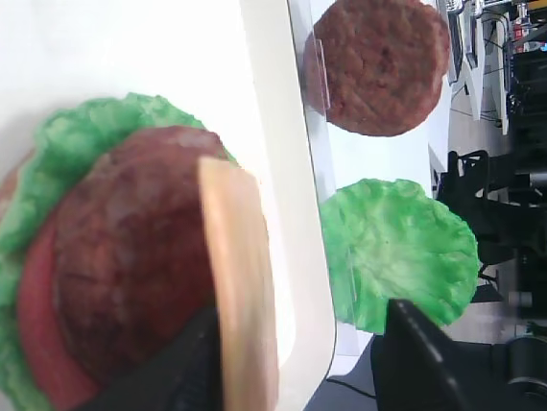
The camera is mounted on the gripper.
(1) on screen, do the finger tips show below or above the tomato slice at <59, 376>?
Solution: above
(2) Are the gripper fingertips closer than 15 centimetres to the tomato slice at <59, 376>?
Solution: yes
